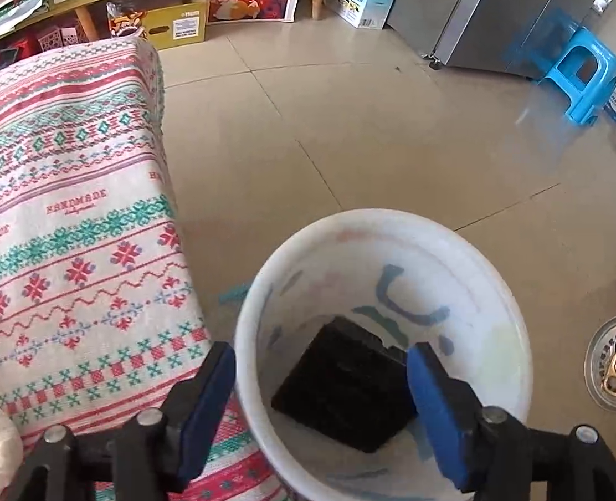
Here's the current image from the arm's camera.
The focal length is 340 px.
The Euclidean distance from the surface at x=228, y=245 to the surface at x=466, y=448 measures 50.7 cm.
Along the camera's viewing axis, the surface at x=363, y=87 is 85.0 cm out.
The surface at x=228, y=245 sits 53.9 cm from the camera.
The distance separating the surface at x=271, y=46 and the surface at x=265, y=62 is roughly 11.4 cm.
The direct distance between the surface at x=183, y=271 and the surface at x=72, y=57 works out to 27.8 cm.
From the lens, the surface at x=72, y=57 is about 24.0 cm away.
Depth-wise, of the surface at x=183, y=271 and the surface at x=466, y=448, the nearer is the surface at x=466, y=448.
